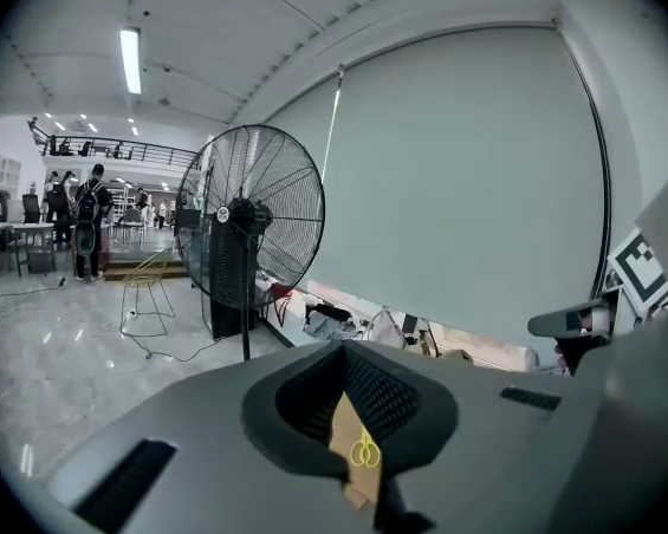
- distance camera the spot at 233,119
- 2388 millimetres
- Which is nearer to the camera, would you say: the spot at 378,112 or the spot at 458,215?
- the spot at 458,215
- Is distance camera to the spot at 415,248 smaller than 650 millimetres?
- no
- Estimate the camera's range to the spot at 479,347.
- 912 millimetres
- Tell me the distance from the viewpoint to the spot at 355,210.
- 1124 millimetres
